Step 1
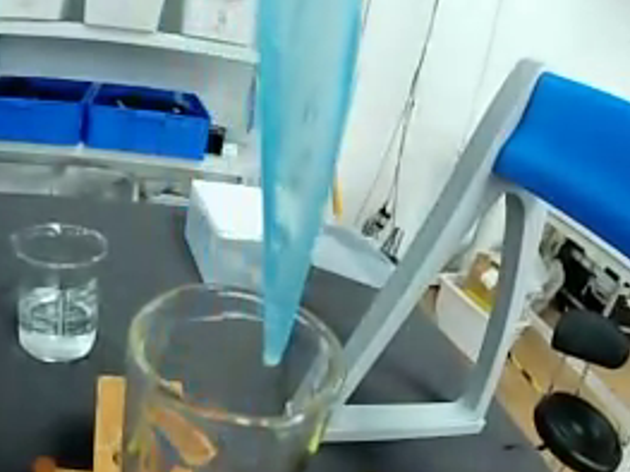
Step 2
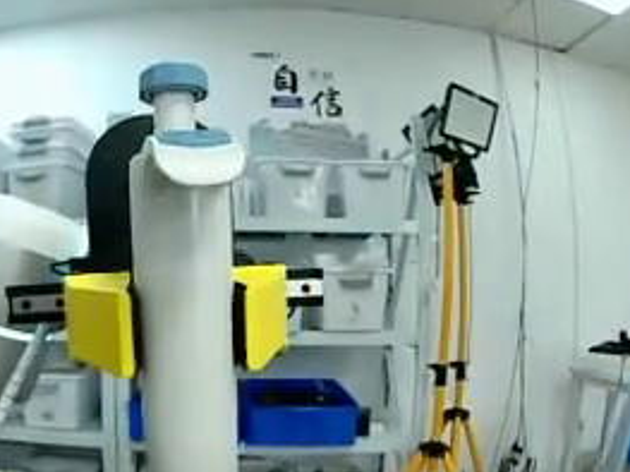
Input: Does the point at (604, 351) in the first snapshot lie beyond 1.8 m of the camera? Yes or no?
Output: no
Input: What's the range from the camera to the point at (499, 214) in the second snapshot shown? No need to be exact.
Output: 2.6 m
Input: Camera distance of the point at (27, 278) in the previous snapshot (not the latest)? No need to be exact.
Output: 0.3 m
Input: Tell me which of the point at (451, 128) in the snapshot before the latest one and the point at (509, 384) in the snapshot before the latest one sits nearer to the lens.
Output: the point at (509, 384) in the snapshot before the latest one
